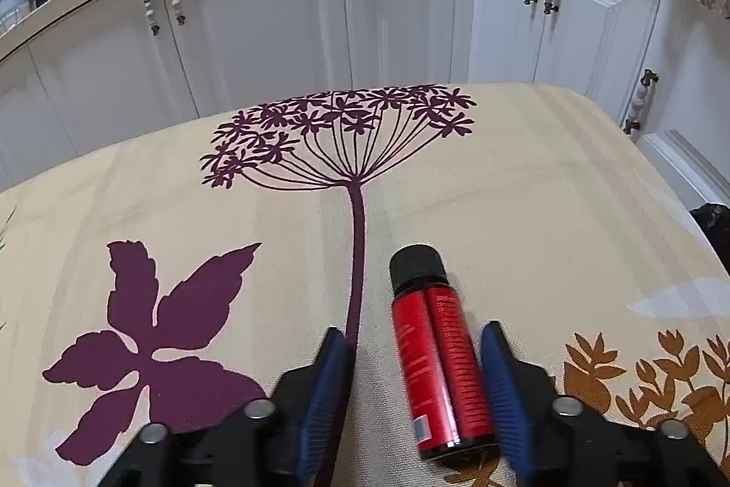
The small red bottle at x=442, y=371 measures 2.3 cm across.
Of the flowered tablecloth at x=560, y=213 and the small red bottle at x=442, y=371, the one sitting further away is the flowered tablecloth.
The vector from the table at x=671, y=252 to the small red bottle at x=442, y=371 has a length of 13.0 cm.
